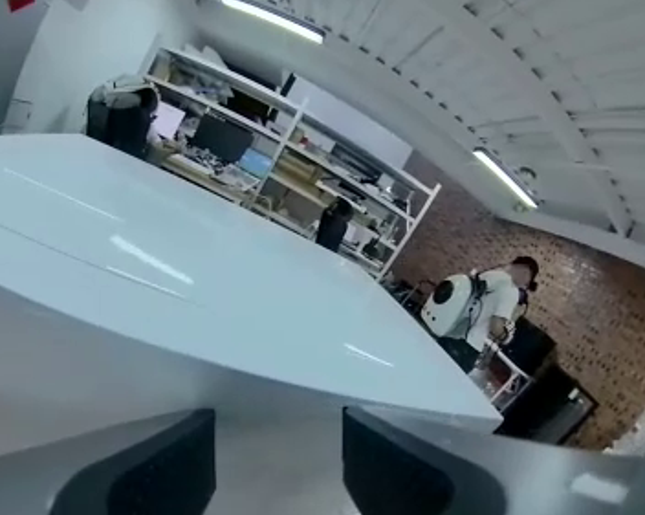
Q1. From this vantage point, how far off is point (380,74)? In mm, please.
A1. 3569

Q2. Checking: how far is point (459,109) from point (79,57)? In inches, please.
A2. 169.7

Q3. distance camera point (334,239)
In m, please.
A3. 2.552

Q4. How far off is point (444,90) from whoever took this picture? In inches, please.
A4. 127.3

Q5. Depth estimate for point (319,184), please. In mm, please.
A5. 3622

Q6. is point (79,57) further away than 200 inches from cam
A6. no

